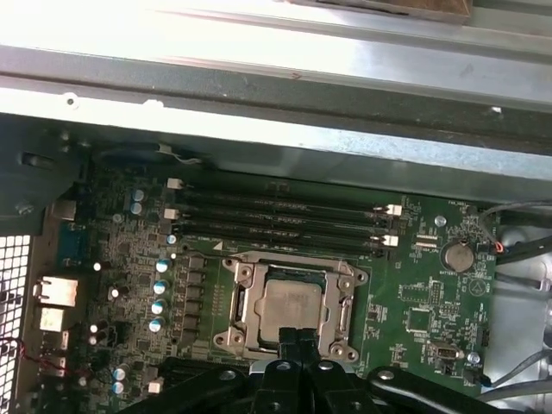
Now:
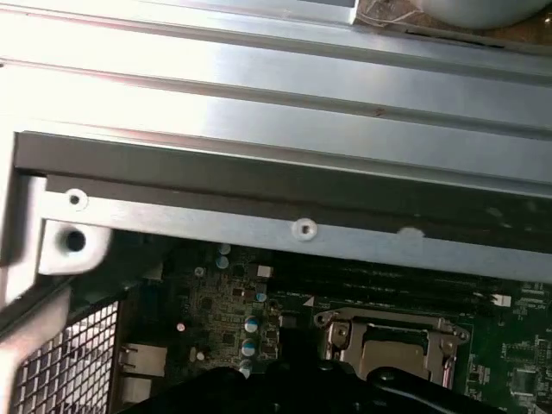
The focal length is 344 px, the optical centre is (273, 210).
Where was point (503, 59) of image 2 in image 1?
[408, 26]
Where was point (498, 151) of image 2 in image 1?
hidden
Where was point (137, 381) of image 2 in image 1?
[51, 311]
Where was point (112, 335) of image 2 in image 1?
[24, 266]
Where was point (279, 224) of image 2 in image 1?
[49, 97]
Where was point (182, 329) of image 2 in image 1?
[98, 268]
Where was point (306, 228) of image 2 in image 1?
[71, 100]
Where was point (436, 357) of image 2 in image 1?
[334, 295]
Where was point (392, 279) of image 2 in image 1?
[295, 225]
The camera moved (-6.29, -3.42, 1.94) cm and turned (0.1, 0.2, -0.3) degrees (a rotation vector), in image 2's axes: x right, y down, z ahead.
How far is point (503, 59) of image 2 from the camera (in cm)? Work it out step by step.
Same point in image 1: (408, 26)
Lens distortion: small
With the camera's turn undone = (408, 26) rotated by (-0.1, -0.2, 0.3) degrees = (407, 28)
Disparity in x = 407 − 503 = -96 px
Pixels from centre = 407 − 273 = 134 px
Depth = (focal length × move right − pixels from centre × move ahead) ÷ disparity = (344 × (-6.29) − 134 × 1.94) ÷ (-96) = (-2163.76 − 259.96) ÷ (-96) = -2423.72 ÷ (-96) = 25.2 cm
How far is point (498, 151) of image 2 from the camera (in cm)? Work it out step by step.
Same point in image 1: hidden, so can't triangulate
Depth by eye ≈ 25.1 cm
